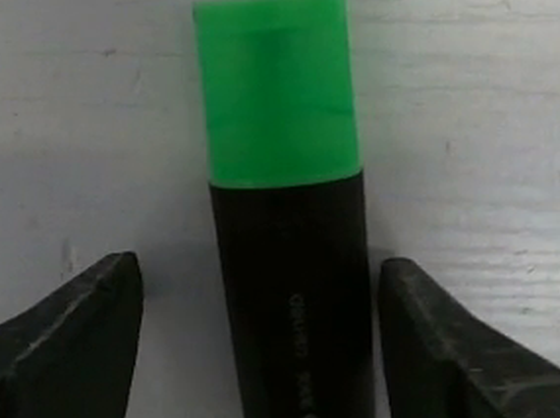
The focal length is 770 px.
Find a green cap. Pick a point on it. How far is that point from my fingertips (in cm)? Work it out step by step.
Where the fingertips would meet: at (258, 272), depth: about 14.9 cm
Green cap: at (280, 91), depth: about 13.0 cm
Ahead = object depth - fingertip depth = 13.0 - 14.9 = -1.9 cm
Right of the fingertips: about 0.4 cm
Down from the fingertips: about -3.3 cm
Distance = sqrt(ahead^2 + right^2 + down^2) = sqrt((-1.9)^2 + 0.4^2 + (-3.3)^2) = 3.8 cm
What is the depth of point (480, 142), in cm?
14.6
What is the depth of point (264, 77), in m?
0.130
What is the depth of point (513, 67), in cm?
14.2
